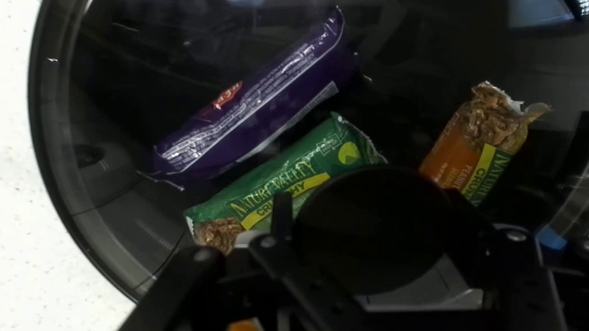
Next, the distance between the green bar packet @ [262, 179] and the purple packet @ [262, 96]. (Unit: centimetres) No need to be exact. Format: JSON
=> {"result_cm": 6}
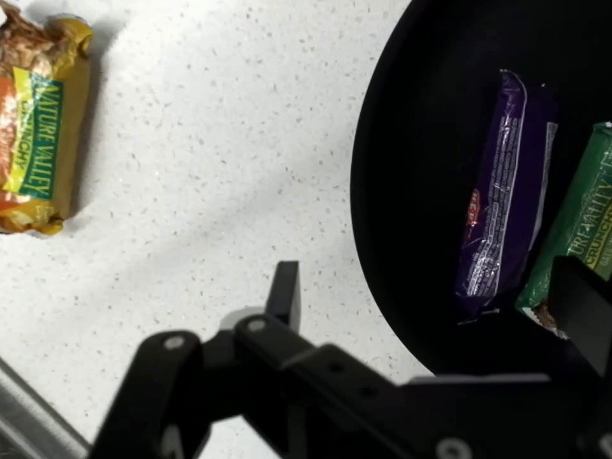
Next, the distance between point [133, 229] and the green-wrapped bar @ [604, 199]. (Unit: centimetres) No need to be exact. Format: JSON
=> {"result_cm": 28}
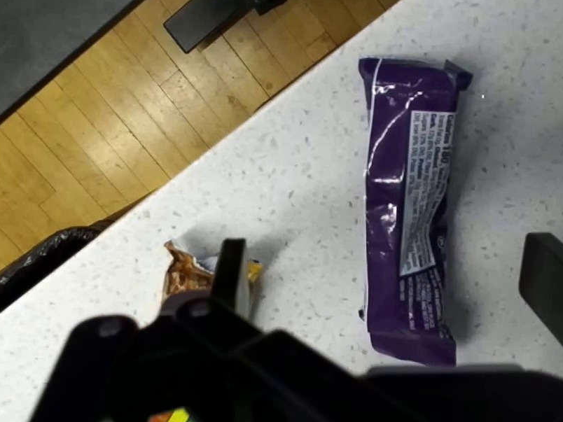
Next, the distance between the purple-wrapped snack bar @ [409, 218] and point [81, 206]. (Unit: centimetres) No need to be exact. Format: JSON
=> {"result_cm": 109}
